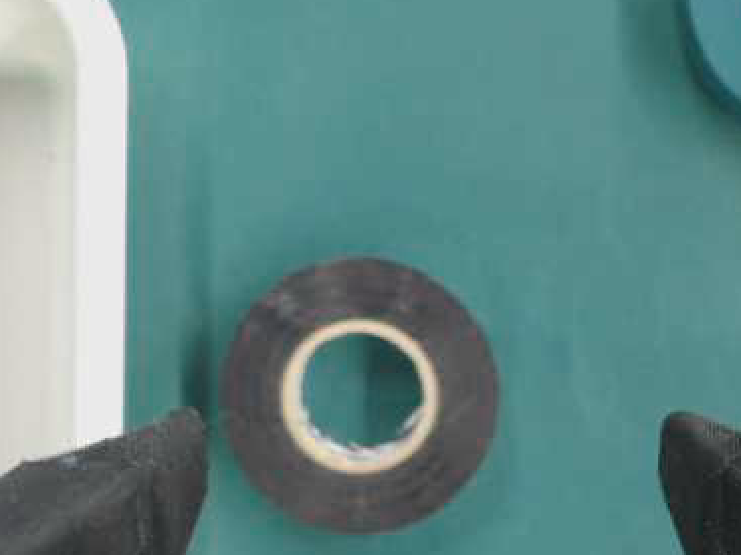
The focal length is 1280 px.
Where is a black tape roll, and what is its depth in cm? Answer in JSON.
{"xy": [344, 487], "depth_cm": 31.2}
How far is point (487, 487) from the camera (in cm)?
33.1
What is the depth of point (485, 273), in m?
0.326
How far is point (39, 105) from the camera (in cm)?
32.1
